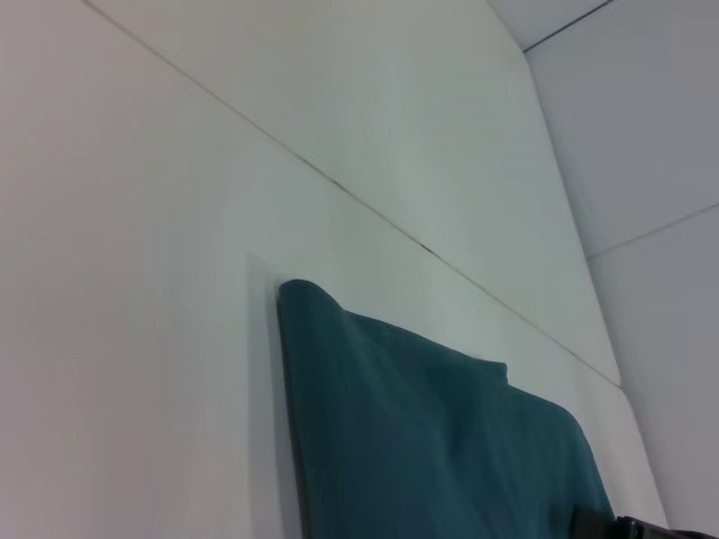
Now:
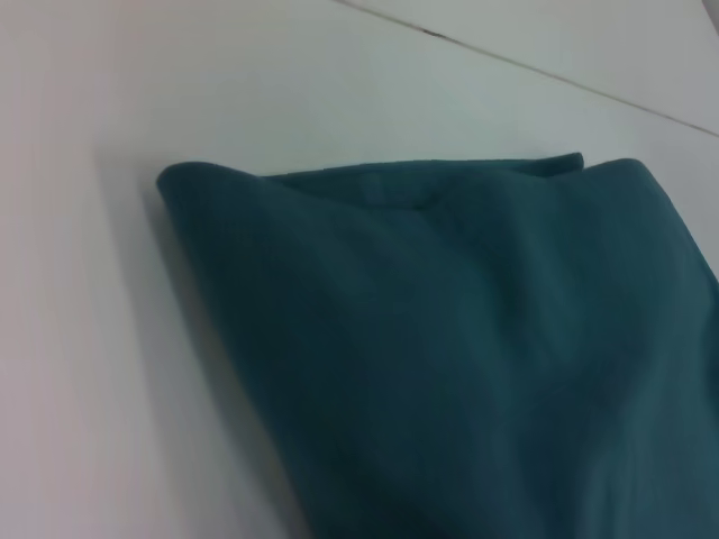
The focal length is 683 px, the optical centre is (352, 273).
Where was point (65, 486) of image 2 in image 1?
[235, 478]
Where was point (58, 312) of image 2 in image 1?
[240, 374]
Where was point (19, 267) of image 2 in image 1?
[225, 342]
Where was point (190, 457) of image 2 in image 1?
[290, 483]
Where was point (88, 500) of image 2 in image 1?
[244, 490]
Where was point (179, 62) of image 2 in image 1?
[302, 237]
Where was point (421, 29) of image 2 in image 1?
[422, 245]
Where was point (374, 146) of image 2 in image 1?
[392, 316]
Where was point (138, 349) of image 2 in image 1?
[271, 408]
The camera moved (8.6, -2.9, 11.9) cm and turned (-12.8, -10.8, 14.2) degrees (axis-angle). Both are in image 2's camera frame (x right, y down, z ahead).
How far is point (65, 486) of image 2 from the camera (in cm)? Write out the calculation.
In image 1: (235, 478)
Lens distortion: small
Corrected for the turn = (235, 478) rotated by (12.8, 10.8, -14.2) degrees = (399, 325)
Shift in x = 399 − 65 = 334 px
Pixels from centre = 399 − 352 = 47 px
Depth = (focal length × move right − pixels from centre × move ahead) / shift = (683 × 8.6 − 47 × 11.9) / 334 = (5873.8 − 559.3) / 334 = 5314.5 / 334 = 15.9 cm
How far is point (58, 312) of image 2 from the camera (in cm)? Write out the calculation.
In image 1: (240, 374)
Lens distortion: small
Corrected for the turn = (240, 374) rotated by (12.8, 10.8, -14.2) degrees = (378, 229)
Shift in x = 378 − 58 = 320 px
Pixels from centre = 378 − 352 = 26 px
Depth = (focal length × move right − pixels from centre × move ahead) / shift = (683 × 8.6 − 26 × 11.9) / 320 = (5873.8 − 309.4) / 320 = 5564.4 / 320 = 17.4 cm
